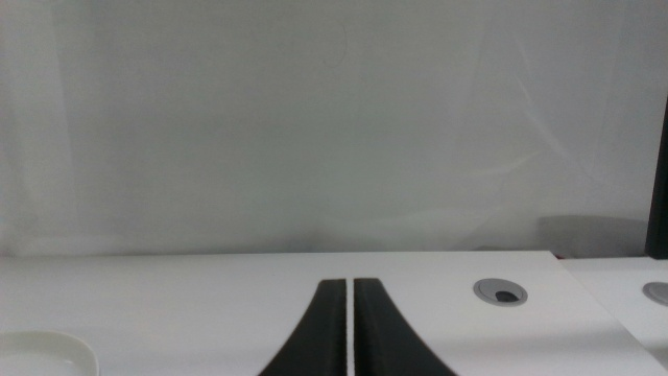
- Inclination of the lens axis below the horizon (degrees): 17
